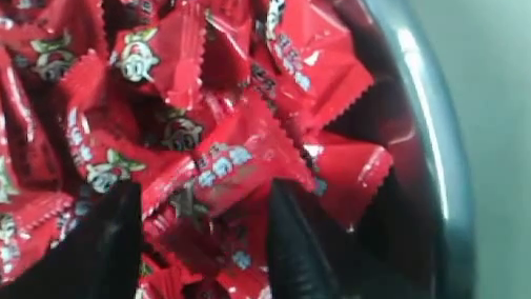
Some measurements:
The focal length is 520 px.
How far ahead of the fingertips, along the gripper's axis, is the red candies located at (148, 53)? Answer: about 22 mm
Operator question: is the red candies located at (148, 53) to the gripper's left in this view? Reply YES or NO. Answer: YES
